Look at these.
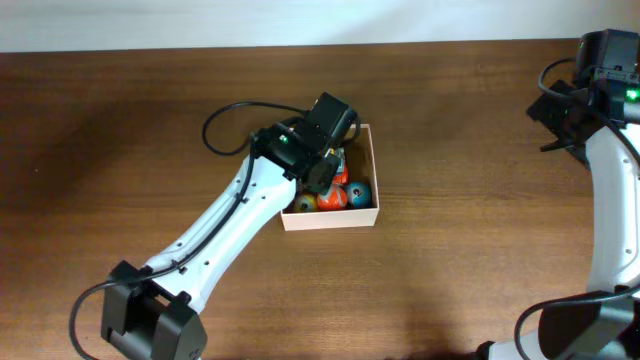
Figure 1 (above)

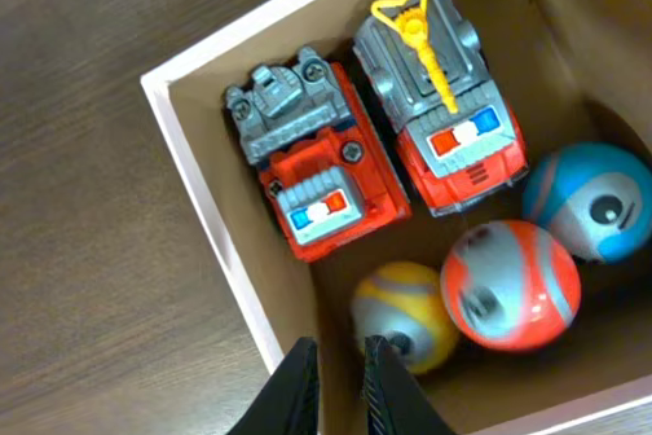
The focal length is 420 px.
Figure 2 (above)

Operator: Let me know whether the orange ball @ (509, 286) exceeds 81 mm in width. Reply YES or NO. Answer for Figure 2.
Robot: NO
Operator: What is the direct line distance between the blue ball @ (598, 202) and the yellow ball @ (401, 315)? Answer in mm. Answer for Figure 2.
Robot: 104
